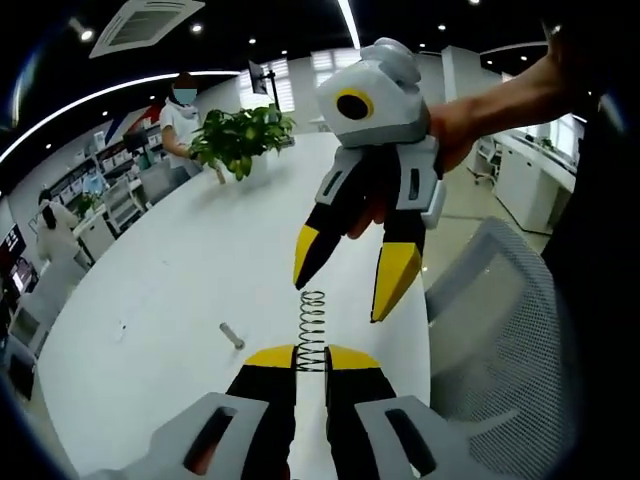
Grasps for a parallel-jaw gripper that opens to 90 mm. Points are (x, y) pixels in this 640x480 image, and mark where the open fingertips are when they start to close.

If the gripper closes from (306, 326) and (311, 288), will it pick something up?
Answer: No

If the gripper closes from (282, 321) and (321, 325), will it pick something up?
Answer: No

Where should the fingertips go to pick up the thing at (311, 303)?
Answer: [[295, 303], [331, 308]]

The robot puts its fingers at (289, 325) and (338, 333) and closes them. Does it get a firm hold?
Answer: Yes

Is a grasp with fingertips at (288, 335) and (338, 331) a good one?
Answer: Yes

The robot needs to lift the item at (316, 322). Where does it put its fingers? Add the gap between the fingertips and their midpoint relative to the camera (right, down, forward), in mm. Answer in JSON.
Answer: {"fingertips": [[291, 339], [333, 322]], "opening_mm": 65, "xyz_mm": [-3, 115, 284]}

